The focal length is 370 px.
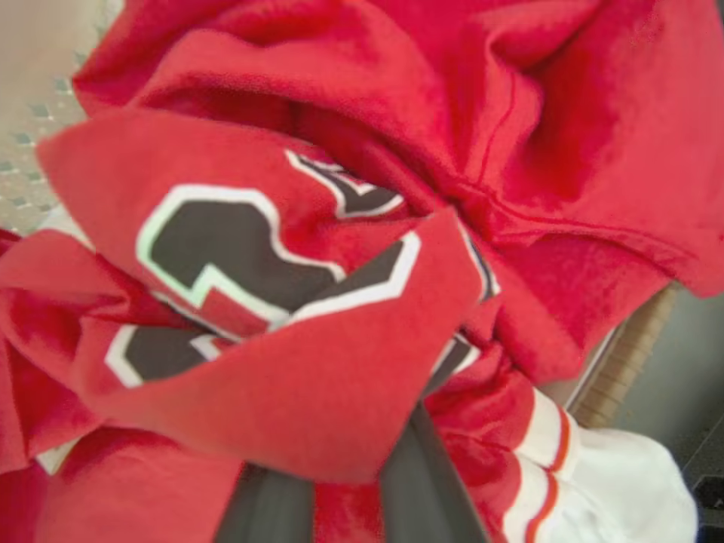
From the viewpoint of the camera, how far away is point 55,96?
0.139 metres

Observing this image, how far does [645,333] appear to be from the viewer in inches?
4.77

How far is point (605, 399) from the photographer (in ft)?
0.398

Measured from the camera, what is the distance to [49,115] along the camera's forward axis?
140 millimetres

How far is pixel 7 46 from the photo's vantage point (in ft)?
0.369
